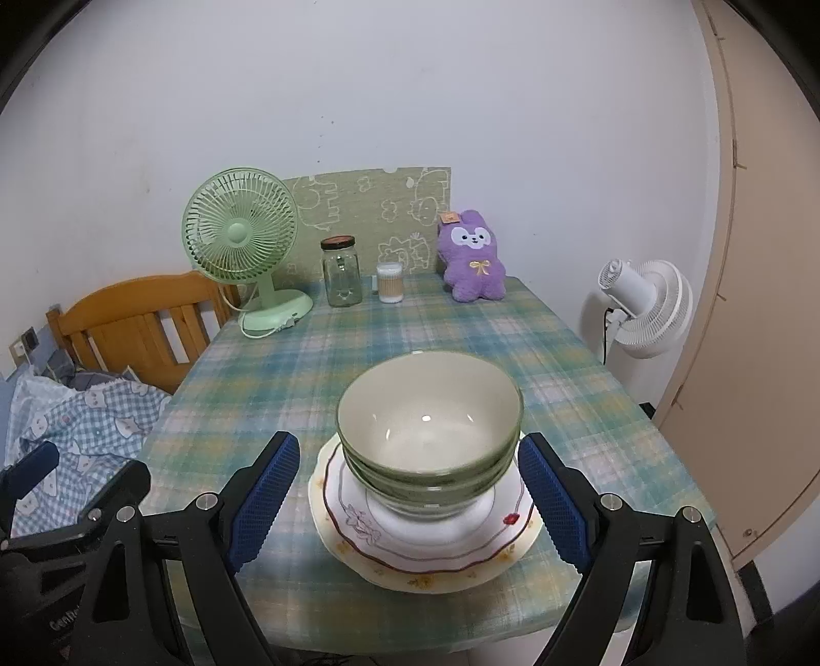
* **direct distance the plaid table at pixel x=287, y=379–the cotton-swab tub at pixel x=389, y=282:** 299mm
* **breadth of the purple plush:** 126mm
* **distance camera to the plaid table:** 449mm
